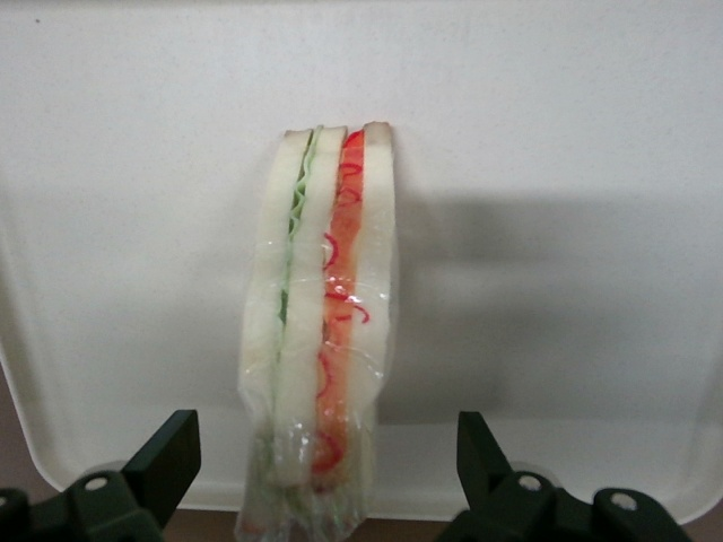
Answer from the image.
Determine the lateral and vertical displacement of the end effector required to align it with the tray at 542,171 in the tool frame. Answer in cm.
8.9 to the right and 9.3 up
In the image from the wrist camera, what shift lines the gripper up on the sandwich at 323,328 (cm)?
0.1 to the left and 3.9 up
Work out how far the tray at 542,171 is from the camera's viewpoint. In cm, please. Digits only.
18.9
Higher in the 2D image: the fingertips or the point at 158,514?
the fingertips
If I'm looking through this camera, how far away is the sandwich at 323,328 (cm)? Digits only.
14.2
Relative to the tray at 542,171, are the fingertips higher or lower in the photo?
lower
